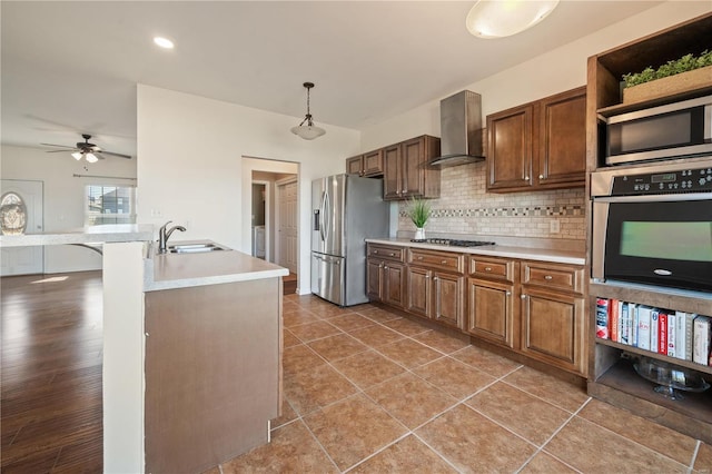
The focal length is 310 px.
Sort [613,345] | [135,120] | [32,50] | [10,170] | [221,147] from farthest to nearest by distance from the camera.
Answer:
[10,170], [135,120], [221,147], [32,50], [613,345]

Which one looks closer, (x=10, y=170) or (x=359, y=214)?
(x=359, y=214)

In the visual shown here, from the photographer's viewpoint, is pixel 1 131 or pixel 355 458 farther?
pixel 1 131

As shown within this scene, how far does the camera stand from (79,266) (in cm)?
678

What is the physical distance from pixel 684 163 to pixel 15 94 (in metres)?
6.43

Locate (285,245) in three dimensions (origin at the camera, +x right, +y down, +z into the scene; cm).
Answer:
(-152, 18, 663)

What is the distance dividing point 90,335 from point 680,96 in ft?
16.3

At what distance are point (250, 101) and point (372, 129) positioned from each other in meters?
1.91

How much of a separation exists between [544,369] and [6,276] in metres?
9.14

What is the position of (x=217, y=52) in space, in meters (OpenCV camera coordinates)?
(-1.27, -1.69, 2.83)

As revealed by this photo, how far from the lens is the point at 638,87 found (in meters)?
1.85

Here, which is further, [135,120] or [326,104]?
[135,120]

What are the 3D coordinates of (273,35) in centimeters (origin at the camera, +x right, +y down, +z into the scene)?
(-69, -167, 255)

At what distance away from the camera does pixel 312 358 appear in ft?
8.38

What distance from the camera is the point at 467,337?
115 inches

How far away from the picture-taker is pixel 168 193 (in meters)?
3.62

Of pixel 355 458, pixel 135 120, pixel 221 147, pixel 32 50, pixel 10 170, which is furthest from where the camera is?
pixel 10 170

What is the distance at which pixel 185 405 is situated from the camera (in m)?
1.37

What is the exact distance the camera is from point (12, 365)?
2422 mm

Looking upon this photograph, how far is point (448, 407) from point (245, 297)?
1390 mm

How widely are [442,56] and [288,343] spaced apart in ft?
9.95

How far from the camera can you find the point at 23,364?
2438mm

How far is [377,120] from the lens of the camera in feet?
15.5
